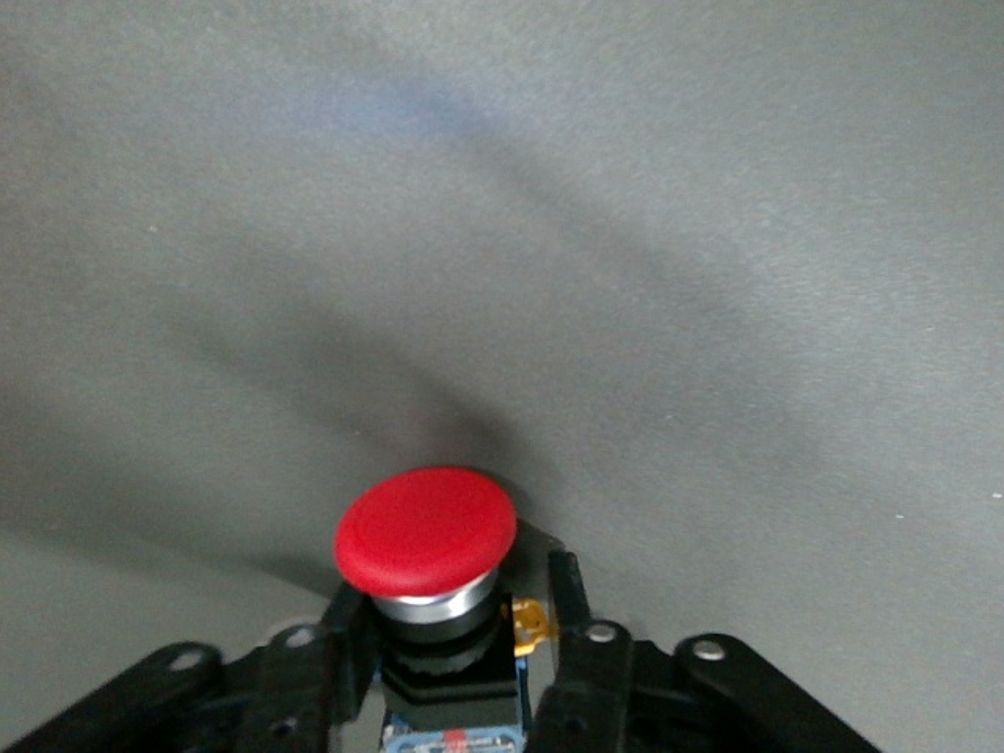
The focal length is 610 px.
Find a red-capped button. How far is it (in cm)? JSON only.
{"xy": [430, 529], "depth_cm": 11.8}
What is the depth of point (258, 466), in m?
0.143
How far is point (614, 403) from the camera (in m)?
0.139
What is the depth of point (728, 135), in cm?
11.8
